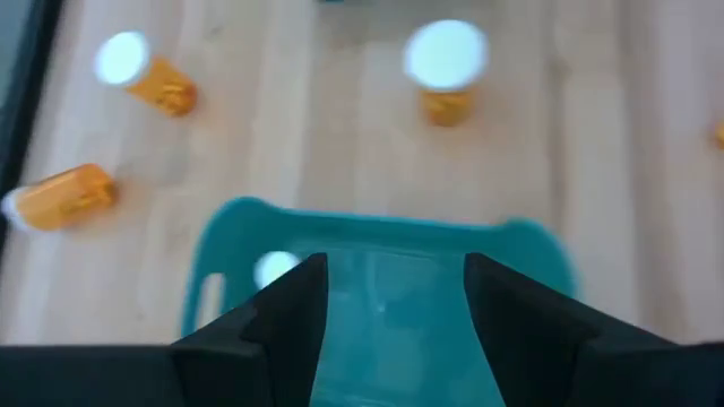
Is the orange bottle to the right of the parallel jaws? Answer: no
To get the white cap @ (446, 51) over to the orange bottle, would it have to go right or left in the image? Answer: left
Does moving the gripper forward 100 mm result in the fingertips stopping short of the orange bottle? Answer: yes
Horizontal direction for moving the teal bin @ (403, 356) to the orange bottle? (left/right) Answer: left
